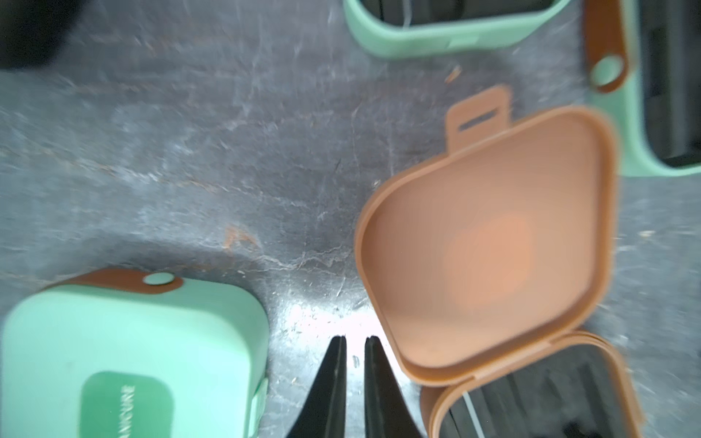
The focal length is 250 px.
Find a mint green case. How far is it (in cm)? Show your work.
Pixel: (388, 41)
Opposite edges: (349, 29), (535, 29)
Apparent size = 535 - 349 = 186 px
Real size ~ 8.9 cm
Distance = focal length * real size / apparent size = 250 * 8.9 / 186 = 12.0 cm
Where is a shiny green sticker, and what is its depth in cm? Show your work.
Pixel: (125, 402)
Opposite edges: (81, 404), (173, 404)
Apparent size = 173 - 81 = 92 px
Real size ~ 3.9 cm
Distance = focal length * real size / apparent size = 250 * 3.9 / 92 = 10.6 cm
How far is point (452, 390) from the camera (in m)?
0.132
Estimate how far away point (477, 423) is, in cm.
13.8
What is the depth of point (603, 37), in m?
0.120
